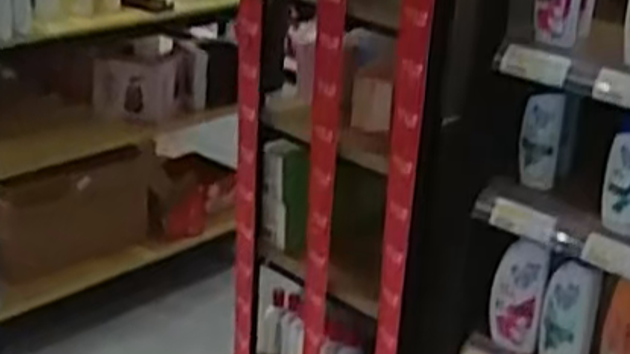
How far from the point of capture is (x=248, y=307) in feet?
6.00

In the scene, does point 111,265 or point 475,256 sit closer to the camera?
point 475,256

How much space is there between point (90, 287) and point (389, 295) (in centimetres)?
158.2

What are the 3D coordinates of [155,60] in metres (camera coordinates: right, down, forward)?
(-0.452, -0.333, 2.841)

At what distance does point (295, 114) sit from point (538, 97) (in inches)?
19.43

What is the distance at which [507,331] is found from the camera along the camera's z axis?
147.4 cm

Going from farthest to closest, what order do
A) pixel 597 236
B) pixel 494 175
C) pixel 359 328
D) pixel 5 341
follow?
pixel 5 341 > pixel 359 328 > pixel 494 175 > pixel 597 236

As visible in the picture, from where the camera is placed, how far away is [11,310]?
9.204ft

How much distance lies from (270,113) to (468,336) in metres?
0.52

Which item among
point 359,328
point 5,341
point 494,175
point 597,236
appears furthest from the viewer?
point 5,341

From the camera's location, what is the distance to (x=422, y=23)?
1.35 m

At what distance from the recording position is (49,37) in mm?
2596

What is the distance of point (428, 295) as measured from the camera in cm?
151.0

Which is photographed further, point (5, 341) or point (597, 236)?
point (5, 341)

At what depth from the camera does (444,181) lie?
1.46m

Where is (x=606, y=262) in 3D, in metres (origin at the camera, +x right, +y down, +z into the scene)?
(0.386, 0.113, 1.293)

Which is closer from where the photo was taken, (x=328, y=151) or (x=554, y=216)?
(x=554, y=216)

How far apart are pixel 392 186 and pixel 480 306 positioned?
22.8 cm

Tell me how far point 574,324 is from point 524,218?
17.2 cm

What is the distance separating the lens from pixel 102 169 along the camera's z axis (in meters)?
2.73

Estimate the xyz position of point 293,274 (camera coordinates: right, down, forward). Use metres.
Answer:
(-0.038, 0.177, 1.813)

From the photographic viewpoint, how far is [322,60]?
1543mm

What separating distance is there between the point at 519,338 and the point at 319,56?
1.756ft
